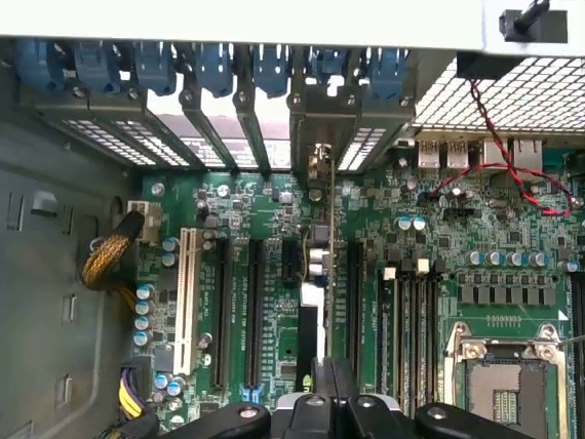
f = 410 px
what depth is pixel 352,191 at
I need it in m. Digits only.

0.259

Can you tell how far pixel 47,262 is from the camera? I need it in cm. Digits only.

17.6

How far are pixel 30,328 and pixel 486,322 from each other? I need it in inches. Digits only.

9.7

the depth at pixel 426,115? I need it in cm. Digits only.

20.6

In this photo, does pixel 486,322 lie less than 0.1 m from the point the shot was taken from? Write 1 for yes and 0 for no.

0

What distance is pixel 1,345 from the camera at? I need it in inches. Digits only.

5.9

